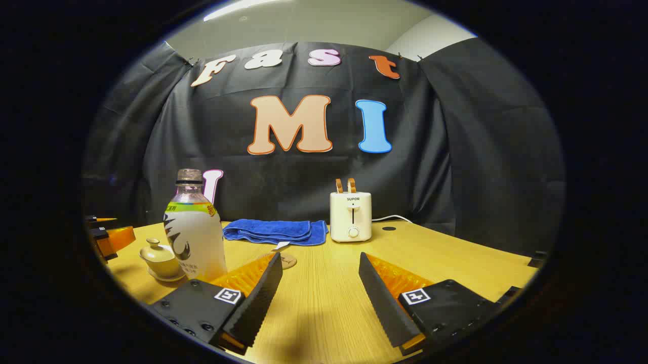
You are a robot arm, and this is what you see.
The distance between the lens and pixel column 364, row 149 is 701 mm.
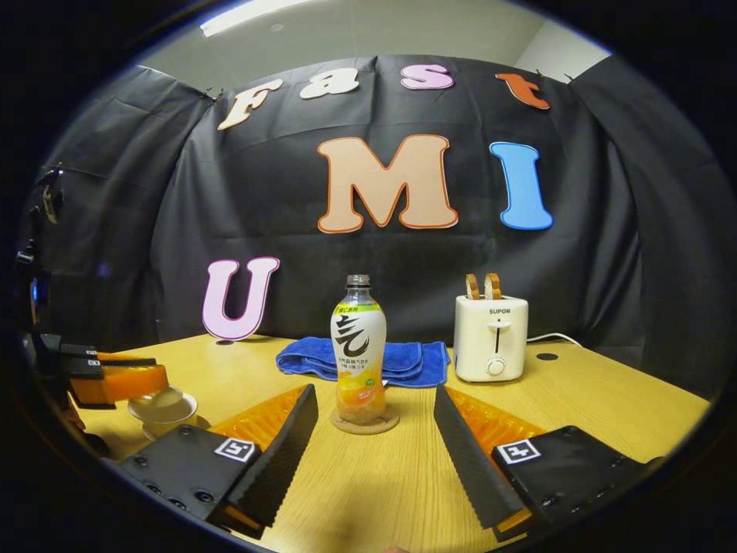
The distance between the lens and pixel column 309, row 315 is 718 mm.
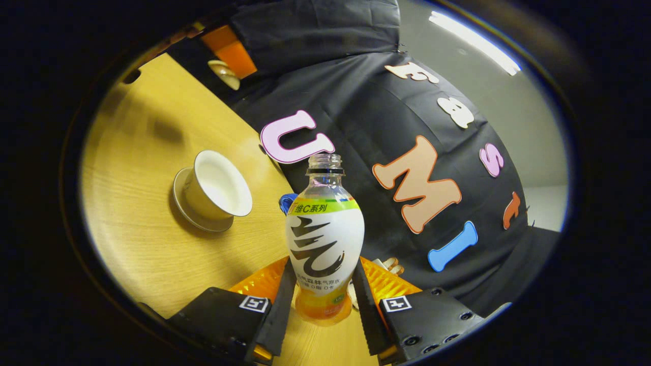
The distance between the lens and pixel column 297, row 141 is 744 mm.
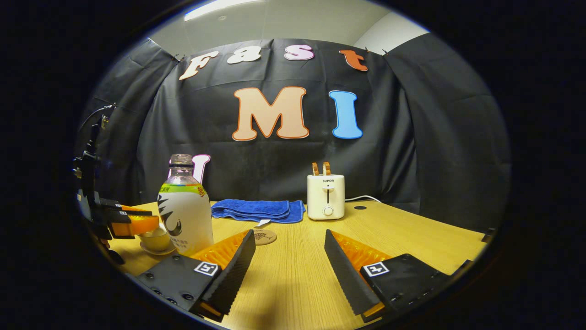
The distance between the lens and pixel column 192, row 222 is 114 mm.
